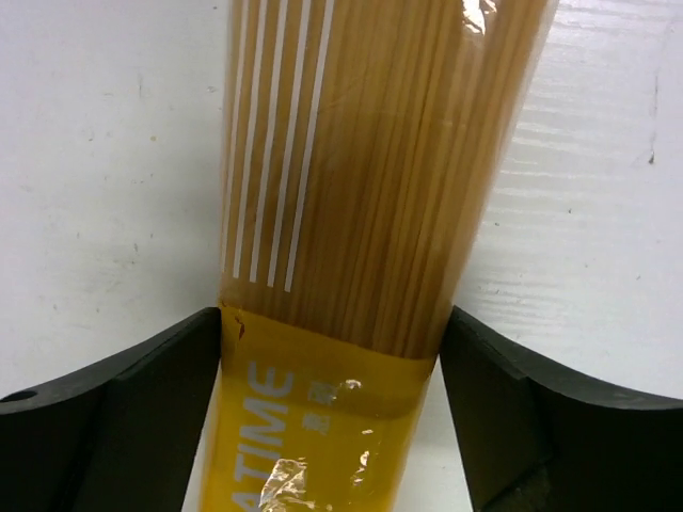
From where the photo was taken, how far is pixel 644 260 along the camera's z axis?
0.455 feet

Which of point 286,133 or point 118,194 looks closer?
point 286,133

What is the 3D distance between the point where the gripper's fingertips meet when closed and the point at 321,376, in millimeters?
30

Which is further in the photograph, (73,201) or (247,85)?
(73,201)

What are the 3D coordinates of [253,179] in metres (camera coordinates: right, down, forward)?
(-0.024, -0.022, 0.114)

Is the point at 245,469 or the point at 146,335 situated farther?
the point at 146,335

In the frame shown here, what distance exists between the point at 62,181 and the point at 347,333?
0.115m

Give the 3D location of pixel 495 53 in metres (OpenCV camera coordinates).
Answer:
(0.037, -0.050, 0.102)

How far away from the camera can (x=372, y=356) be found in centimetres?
12.2

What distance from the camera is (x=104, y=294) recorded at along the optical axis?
0.539ft

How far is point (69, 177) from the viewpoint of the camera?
147mm

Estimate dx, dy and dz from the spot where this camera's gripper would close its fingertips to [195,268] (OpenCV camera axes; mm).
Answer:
(-49, -16, 7)

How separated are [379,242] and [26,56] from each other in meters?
0.127

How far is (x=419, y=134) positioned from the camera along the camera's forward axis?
0.105m

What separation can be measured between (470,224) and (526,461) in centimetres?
6.7

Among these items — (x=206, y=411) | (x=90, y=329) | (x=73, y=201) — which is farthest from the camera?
(x=90, y=329)

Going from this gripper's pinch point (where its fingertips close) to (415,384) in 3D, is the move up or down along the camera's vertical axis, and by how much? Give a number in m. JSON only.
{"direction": "down", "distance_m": 0.019}

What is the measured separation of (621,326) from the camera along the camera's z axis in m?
0.149

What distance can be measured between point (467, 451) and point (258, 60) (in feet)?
0.380

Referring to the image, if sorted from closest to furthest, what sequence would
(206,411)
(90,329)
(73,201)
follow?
1. (206,411)
2. (73,201)
3. (90,329)

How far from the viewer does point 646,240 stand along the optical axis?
136 mm

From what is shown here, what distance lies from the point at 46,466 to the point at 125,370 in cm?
2.9

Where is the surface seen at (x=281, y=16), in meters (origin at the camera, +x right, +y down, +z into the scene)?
(-0.015, -0.059, 0.102)

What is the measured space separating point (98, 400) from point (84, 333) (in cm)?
11.7

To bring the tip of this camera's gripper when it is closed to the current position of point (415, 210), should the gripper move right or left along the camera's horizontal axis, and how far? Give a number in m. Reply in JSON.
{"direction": "right", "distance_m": 0.024}

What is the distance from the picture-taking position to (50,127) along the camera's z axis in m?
0.140

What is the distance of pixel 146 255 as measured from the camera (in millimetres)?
156
